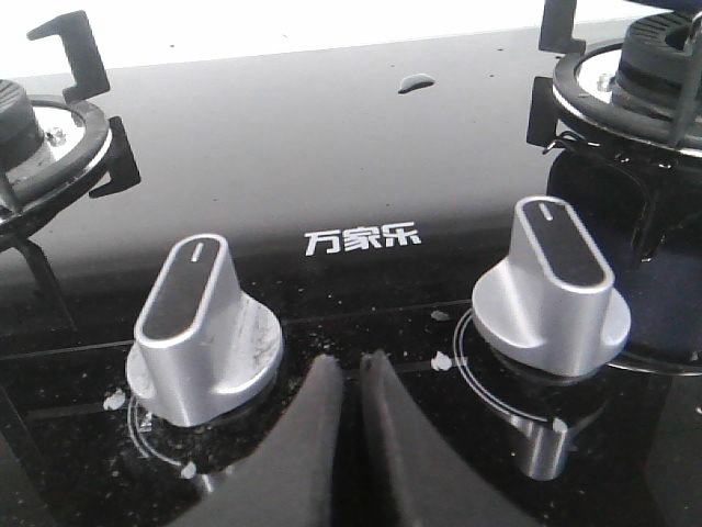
1. the spot at (421, 485) vs the spot at (46, 464), which is further away
the spot at (46, 464)
2. Depth of the spot at (276, 419) from the viewer?
15.3 cm
3. Of the spot at (339, 438) and the spot at (93, 443), is the latter farther from the camera? Answer yes or no.
yes
4. Tell me how far into the scene the spot at (46, 460) sits, measured from the camera.
15.1 cm
